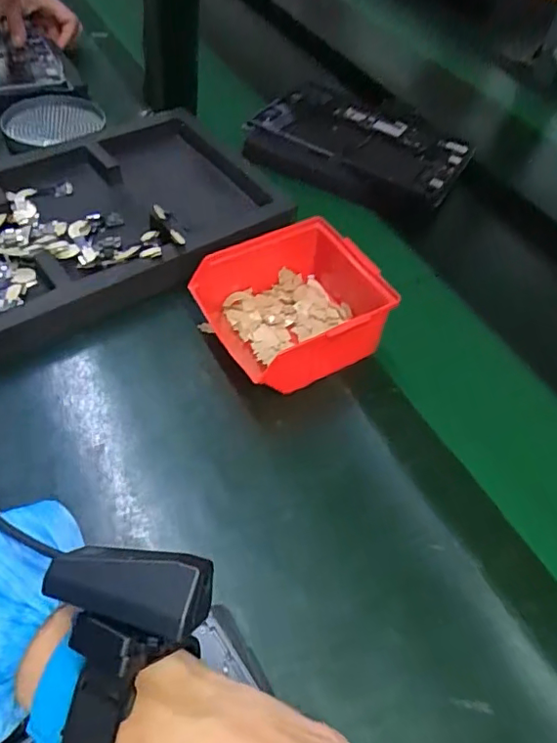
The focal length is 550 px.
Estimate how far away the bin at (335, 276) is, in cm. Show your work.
Edges: (218, 341), (374, 263)
True size ≈ 15.0 cm
Apparent size = √((374 - 218)² + (341 - 263)²) = 174 px
Depth = focal length × true size / apparent size = 550 × 15.0 / 174 = 47.4 cm
